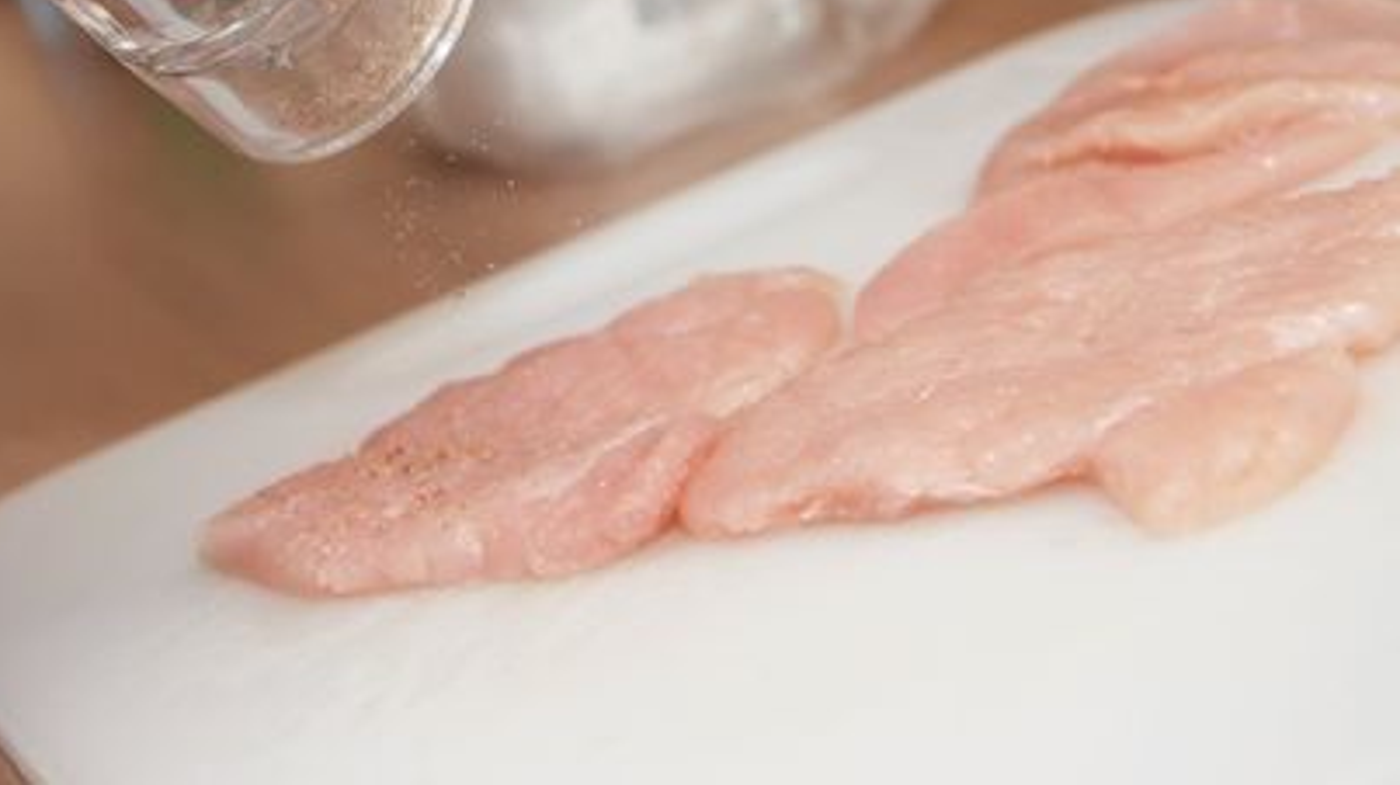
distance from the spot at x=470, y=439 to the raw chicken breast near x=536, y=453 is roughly 2.2 centimetres
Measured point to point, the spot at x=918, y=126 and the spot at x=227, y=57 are 23.5 centimetres apart.
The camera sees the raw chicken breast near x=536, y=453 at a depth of 70.3 centimetres.
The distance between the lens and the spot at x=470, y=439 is 72.2 centimetres.
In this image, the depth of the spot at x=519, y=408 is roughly 72.6 centimetres.
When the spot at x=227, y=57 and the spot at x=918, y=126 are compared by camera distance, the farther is the spot at x=918, y=126.
